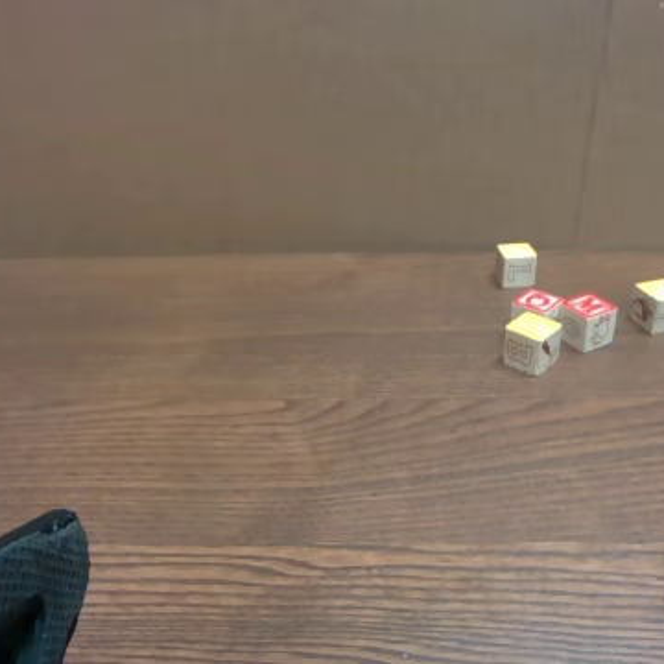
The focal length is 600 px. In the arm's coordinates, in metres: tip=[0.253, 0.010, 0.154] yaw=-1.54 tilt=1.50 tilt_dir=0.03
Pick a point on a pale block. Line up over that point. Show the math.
Pale block: pixel (585, 312)
Spot straight below the gripper: below the image
Error right in the image ≈ 0.139 m
Error up in the image ≈ 0.319 m
Image right, in the arm's axes = (cos(yaw), sin(yaw)) = (cos(-1.54), sin(-1.54)) = (0.031, -1.000)
Image up, in the arm's axes = (-sin(yaw), cos(yaw)) = (1.000, 0.031)
Move = error right × image right + error up × image up = 0.139 × (0.031, -1.000) + 0.319 × (1.000, 0.031) = (0.323, -0.129) m
Goal = tip + move = (0.253, 0.010) + (0.323, -0.129) = (0.576, -0.119) m
Distance to move = √(0.323² + (-0.129)²) = 0.348 m
Lined up before the move (within 0.02 m)? 0.348 ≥ 0.02, so no
